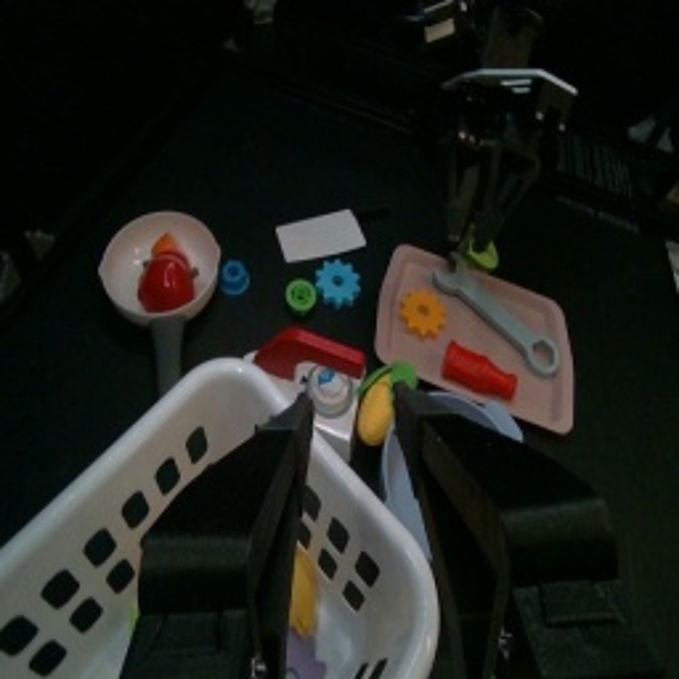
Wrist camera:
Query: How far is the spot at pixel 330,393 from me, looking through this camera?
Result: About 14.9 inches.
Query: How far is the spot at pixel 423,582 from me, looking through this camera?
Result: About 9.2 inches.
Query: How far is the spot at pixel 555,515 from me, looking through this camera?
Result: About 2.8 inches.
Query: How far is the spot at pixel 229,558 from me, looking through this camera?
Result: About 2.8 inches.
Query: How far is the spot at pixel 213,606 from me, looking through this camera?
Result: About 2.7 inches.
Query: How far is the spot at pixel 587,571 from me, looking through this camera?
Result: About 2.8 inches.
